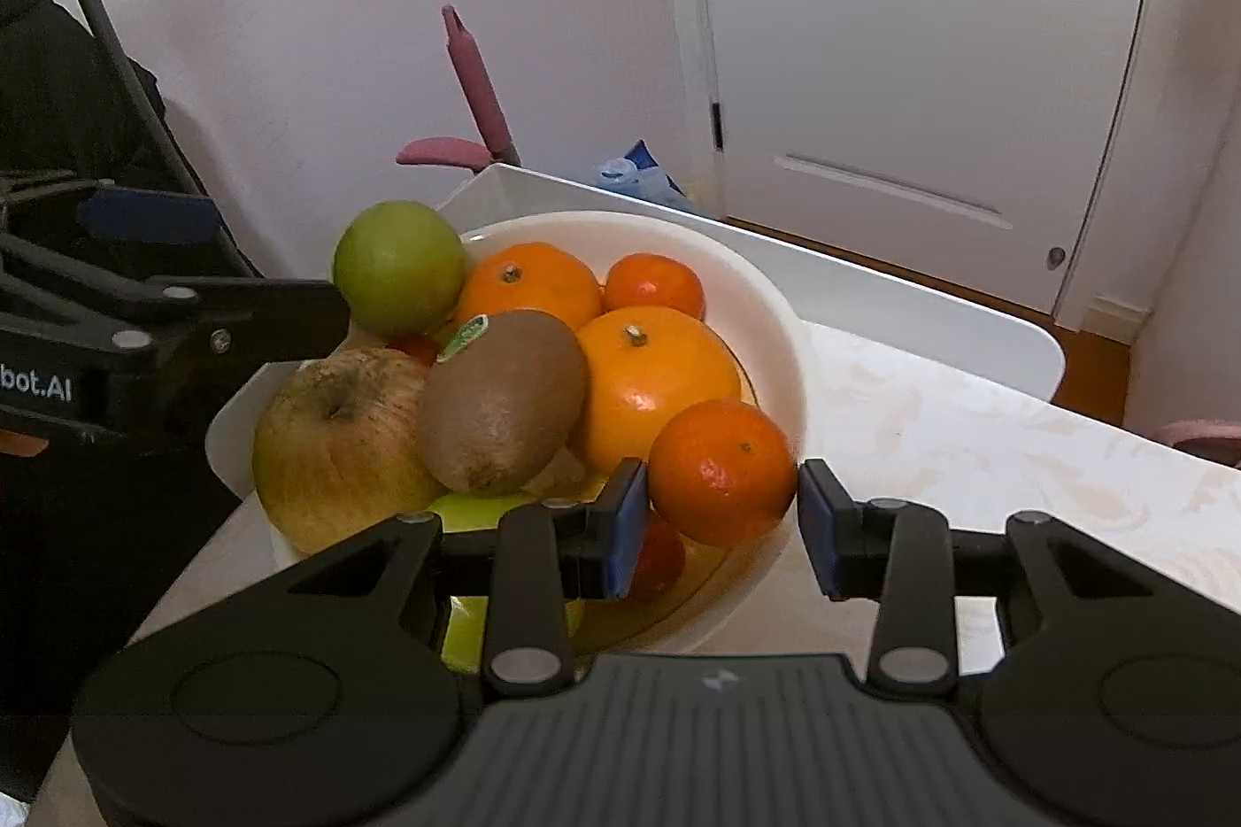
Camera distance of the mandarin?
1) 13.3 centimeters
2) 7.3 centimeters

1

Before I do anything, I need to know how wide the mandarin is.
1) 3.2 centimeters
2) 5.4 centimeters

1

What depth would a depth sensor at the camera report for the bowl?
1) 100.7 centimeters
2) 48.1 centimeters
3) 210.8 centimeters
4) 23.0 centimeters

4

